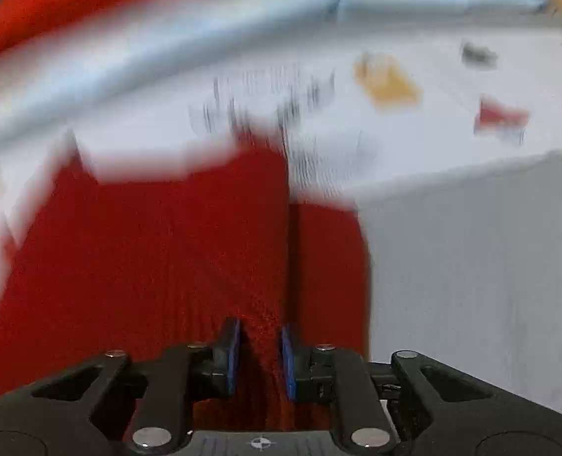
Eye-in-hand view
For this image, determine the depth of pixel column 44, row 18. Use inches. about 23.1 inches
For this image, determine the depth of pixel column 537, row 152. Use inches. about 11.3 inches
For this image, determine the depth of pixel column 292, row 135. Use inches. about 14.2 inches
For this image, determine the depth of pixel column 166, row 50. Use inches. about 22.8 inches
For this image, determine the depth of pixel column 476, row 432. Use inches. about 2.1 inches
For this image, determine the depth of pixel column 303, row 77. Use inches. about 17.0 inches
